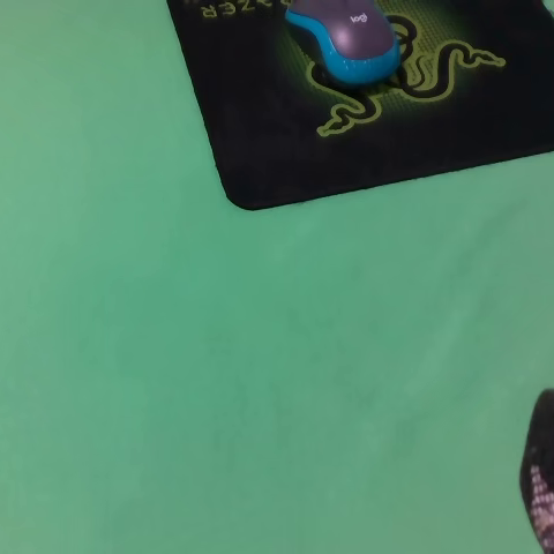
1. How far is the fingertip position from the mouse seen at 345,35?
16.4 inches
